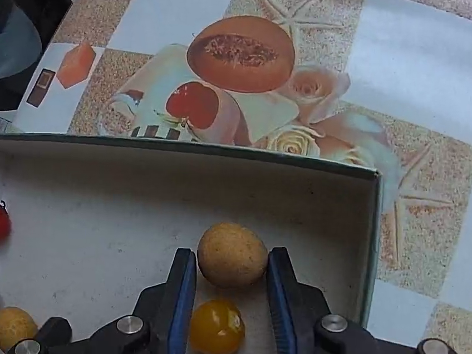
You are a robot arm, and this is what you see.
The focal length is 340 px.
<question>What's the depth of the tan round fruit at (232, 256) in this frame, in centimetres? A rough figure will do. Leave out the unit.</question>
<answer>11</answer>
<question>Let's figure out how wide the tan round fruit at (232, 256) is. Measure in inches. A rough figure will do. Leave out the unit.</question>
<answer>1</answer>
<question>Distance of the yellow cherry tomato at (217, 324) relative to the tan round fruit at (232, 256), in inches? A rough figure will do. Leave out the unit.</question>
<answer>1</answer>
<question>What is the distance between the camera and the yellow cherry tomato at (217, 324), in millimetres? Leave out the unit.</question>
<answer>113</answer>
